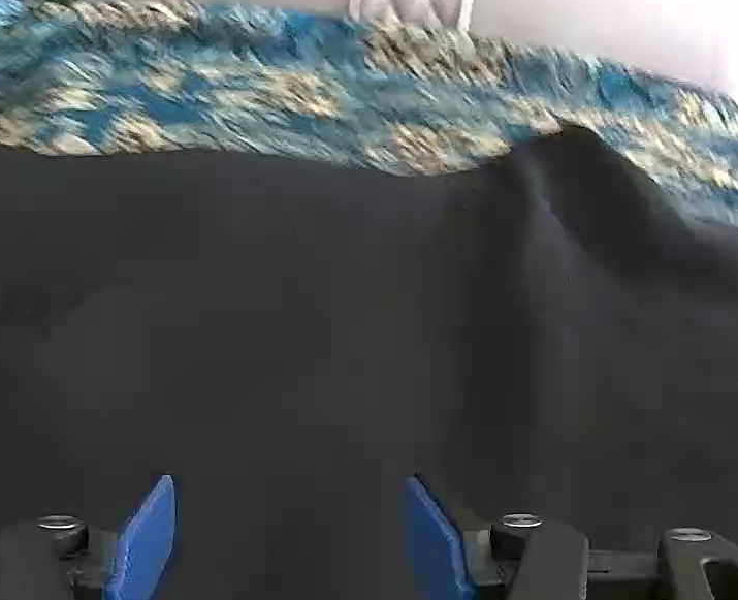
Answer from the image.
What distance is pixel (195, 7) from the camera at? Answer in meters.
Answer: 0.489 m
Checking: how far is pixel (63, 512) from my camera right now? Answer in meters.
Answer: 0.181 m
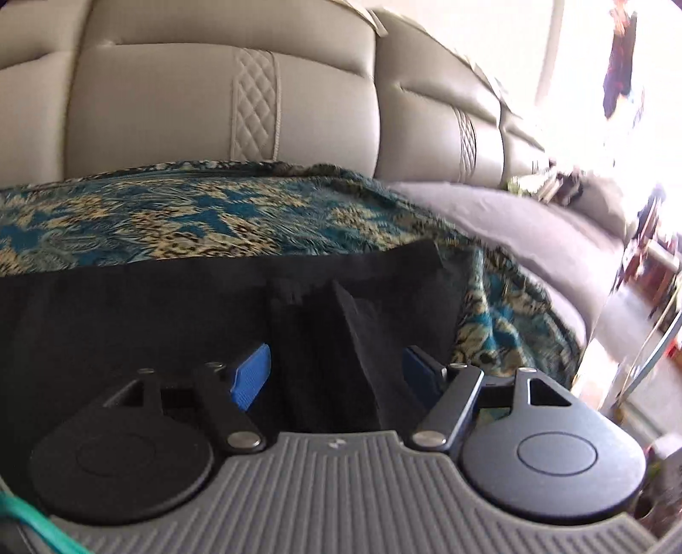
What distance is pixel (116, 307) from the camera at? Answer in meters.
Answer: 0.156 m
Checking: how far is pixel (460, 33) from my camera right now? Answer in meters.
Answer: 0.868 m
